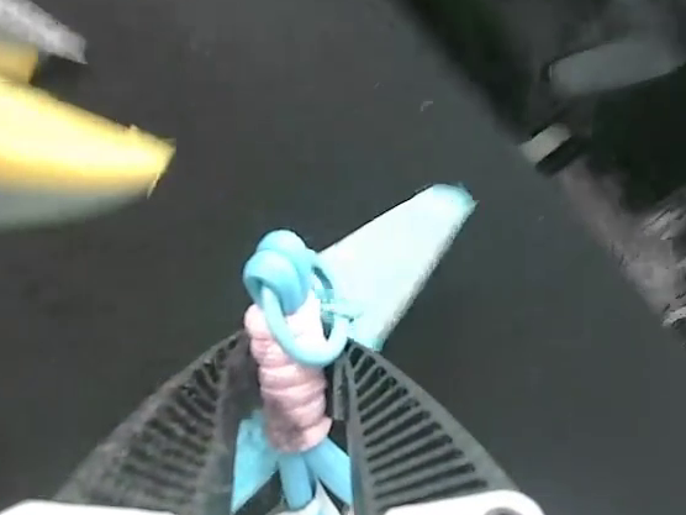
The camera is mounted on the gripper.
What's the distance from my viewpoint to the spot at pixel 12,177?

Approximately 4.2 inches.

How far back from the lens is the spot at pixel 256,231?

Approximately 14.3 inches.

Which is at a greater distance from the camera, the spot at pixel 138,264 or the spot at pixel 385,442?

The spot at pixel 138,264.

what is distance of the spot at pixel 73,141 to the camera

Approximately 4.5 inches.

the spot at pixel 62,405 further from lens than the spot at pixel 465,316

No.

